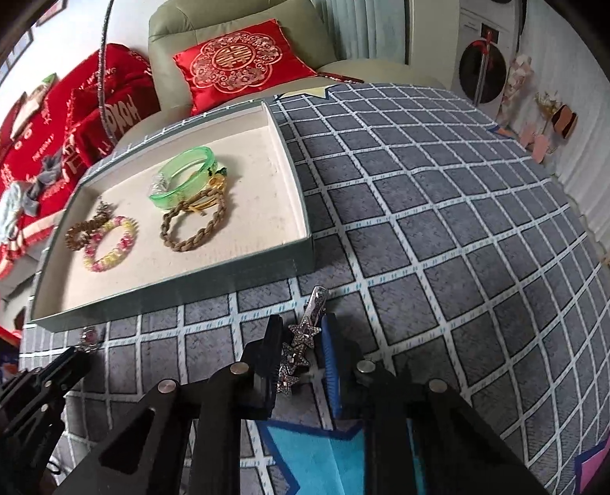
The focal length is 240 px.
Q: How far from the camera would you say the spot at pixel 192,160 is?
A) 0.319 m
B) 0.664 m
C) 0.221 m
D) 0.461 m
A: C)
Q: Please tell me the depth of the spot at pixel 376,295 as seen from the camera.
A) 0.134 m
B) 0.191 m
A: A)
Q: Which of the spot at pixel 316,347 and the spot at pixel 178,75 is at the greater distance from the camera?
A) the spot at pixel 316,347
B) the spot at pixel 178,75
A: B)
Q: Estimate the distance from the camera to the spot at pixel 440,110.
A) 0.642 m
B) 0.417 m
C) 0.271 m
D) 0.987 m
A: C)
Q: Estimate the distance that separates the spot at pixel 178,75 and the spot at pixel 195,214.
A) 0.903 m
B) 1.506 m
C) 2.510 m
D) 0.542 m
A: A)
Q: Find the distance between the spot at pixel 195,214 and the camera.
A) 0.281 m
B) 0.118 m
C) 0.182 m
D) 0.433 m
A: C)
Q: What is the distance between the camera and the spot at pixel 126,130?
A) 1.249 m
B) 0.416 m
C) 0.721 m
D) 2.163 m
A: C)
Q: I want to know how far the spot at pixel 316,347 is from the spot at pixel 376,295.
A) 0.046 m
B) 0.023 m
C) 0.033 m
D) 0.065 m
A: A)
